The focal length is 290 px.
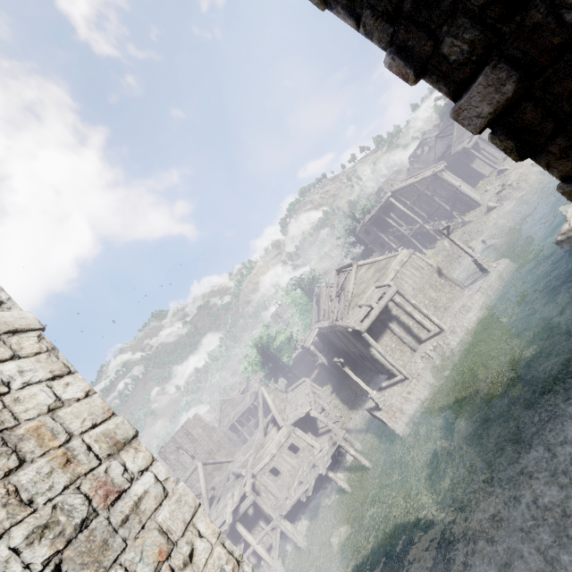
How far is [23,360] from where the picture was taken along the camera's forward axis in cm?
285

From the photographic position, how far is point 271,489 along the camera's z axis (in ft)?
73.8

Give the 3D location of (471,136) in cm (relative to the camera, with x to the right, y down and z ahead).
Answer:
(2505, -2022, 3862)

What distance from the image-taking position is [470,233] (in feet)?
105

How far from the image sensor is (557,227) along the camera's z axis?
68.5 ft

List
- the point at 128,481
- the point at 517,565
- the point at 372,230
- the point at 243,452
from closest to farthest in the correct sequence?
the point at 128,481 < the point at 517,565 < the point at 243,452 < the point at 372,230

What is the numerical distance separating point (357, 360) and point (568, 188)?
28114 millimetres

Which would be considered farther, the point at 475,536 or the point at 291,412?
the point at 291,412

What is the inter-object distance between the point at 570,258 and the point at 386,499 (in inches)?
710

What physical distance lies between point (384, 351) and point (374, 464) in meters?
7.59

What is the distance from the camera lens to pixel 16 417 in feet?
7.89

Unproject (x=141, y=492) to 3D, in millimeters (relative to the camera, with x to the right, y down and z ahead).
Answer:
(-1359, 1940, 2693)

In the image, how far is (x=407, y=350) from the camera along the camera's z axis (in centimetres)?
2339

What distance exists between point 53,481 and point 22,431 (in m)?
0.49

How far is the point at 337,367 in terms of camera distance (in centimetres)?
3600

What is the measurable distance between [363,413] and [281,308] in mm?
55428

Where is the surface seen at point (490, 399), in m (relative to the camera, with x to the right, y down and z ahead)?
(10.67, 5.95, 14.95)

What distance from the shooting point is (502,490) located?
1105cm

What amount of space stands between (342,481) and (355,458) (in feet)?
6.23

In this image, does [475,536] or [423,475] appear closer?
[475,536]

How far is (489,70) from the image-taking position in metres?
2.27

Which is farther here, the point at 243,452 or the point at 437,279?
the point at 243,452

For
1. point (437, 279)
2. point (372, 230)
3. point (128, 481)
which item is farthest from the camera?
point (372, 230)
